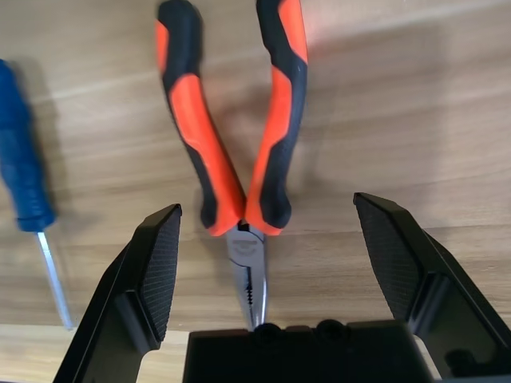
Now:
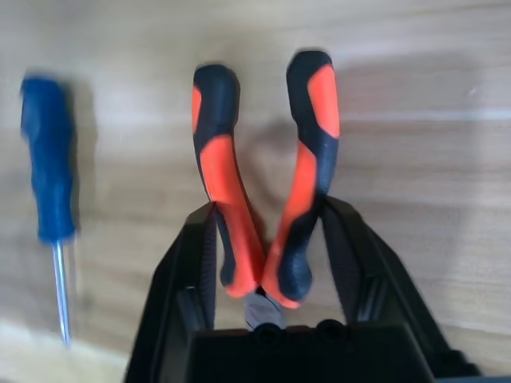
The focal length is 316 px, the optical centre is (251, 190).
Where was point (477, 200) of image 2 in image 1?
[450, 99]
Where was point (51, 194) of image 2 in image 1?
[21, 181]
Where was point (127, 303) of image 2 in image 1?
hidden
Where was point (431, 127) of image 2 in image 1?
[393, 31]
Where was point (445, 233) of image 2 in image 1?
[423, 139]
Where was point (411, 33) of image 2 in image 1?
out of view
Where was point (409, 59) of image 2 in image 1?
out of view
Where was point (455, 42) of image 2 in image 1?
out of view
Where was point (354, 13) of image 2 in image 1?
out of view
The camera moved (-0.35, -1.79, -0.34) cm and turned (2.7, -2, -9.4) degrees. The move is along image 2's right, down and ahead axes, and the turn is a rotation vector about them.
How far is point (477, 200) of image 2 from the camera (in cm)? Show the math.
Same point in image 1: (450, 99)
Lens distortion: small
With the camera's turn undone = (450, 99) rotated by (-2.7, 2, 9.4) degrees = (475, 148)
Parallax in y = 148 − 200 = -52 px
Pixels from centre = 148 − 190 = -42 px
Depth = (focal length × move down − pixels from centre × move ahead) ÷ parallax = (316 × (-1.79) − (-42) × (-0.34)) ÷ (-52) = (-565.64 − 14.28) ÷ (-52) = -579.92 ÷ (-52) = 11.2 cm
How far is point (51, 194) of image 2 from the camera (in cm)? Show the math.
Same point in image 1: (21, 181)
Lens distortion: small
With the camera's turn undone = (21, 181) rotated by (-2.7, 2, 9.4) degrees = (41, 160)
Parallax in y = 160 − 194 = -34 px
Pixels from centre = 160 − 190 = -30 px
Depth = (focal length × move down − pixels from centre × move ahead) ÷ parallax = (316 × (-1.79) − (-30) × (-0.34)) ÷ (-34) = (-565.64 − 10.2) ÷ (-34) = -575.84 ÷ (-34) = 16.9 cm
